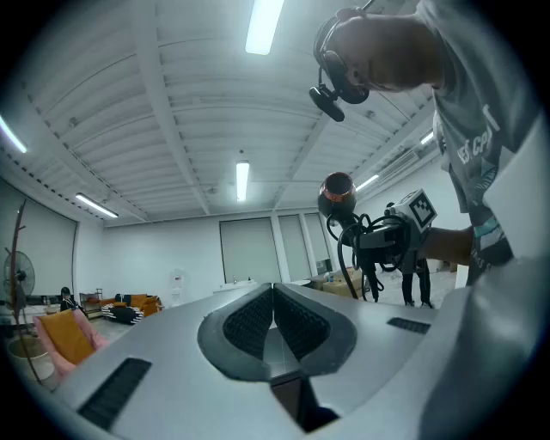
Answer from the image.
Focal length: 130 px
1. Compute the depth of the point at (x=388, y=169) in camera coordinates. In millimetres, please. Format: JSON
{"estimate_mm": 2922}
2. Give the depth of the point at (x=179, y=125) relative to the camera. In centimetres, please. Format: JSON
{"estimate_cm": 114.9}
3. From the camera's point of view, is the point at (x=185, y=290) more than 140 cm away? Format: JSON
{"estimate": true}
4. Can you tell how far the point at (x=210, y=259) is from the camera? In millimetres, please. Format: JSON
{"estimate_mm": 3192}
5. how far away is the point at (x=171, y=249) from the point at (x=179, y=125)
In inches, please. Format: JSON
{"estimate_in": 123.3}
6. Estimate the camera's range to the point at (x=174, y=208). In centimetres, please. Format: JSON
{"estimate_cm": 292.6}
